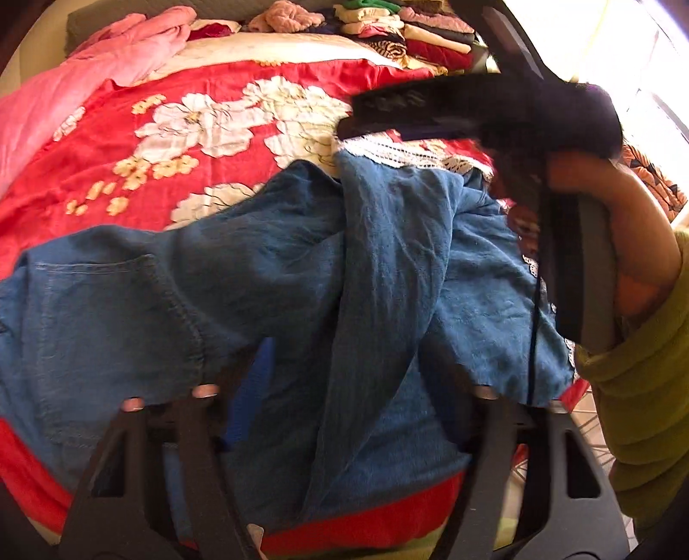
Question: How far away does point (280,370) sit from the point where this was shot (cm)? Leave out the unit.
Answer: 11.5

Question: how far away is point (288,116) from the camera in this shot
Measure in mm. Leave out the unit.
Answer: 268

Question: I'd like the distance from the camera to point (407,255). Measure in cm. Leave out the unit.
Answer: 14.4

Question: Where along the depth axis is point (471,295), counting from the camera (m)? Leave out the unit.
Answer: 0.177

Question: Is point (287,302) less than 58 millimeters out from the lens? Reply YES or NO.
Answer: NO

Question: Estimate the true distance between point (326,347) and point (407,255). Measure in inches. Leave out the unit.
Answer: 2.6

